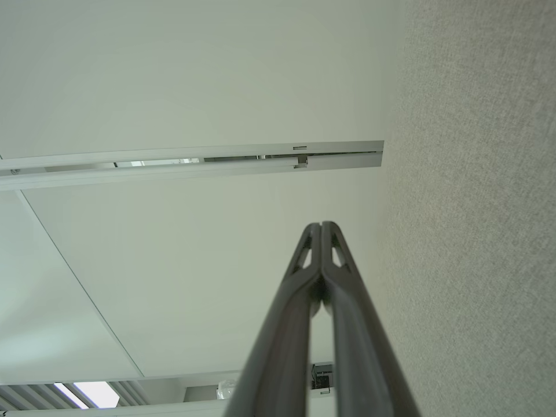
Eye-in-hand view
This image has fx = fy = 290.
What's the range from the camera to the spot at pixel (131, 108), in centimeters? Roughly is fine. Answer in a sentence.
Answer:
The spot at pixel (131, 108) lies at roughly 72 cm from the camera.
How far into the scene is the spot at pixel (28, 135), counting from the camera, in centimeters? Roughly is fine. Answer in a sentence.
Answer:
The distance between the lens and the spot at pixel (28, 135) is 77 cm.
Estimate how far from the lens the spot at pixel (540, 301) is. Report lengths in centimeters. Roughly is fine. Answer in a sentence.
Answer:
Seen from the camera, the spot at pixel (540, 301) lies at a depth of 14 cm.
closer to camera: the spot at pixel (196, 131) or the spot at pixel (452, 391)? Answer in a sentence.
Answer:
Measured from the camera, the closer of the spot at pixel (196, 131) and the spot at pixel (452, 391) is the spot at pixel (452, 391).
Check which of the spot at pixel (164, 291) and the spot at pixel (537, 183) is farther from the camera. Answer in a sentence.
Answer:
Given the spot at pixel (164, 291) and the spot at pixel (537, 183), the farther one from the lens is the spot at pixel (164, 291).
Measure the spot at pixel (537, 183) to the spot at pixel (131, 108), straight line. Report lengths in centimeters. Roughly is fine. Answer in a sentence.
Answer:
Going straight from the spot at pixel (537, 183) to the spot at pixel (131, 108) covers 80 cm.
